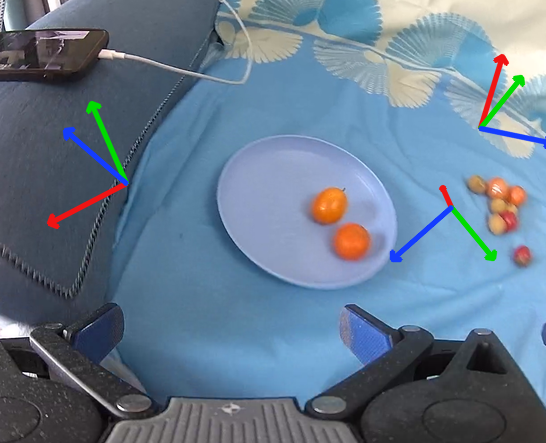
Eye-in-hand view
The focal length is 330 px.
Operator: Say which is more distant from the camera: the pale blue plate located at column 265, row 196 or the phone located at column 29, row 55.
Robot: pale blue plate
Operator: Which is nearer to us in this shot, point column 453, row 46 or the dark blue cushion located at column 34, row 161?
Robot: dark blue cushion located at column 34, row 161
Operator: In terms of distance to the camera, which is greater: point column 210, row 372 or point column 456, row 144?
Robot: point column 456, row 144
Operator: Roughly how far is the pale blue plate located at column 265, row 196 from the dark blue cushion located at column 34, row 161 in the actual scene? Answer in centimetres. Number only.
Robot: 23.0
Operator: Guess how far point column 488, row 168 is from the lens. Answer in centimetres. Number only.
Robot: 47.0
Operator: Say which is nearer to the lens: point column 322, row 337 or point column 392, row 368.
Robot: point column 392, row 368
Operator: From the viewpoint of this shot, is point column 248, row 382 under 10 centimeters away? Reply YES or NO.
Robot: NO
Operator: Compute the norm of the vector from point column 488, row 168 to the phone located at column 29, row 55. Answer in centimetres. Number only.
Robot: 63.3
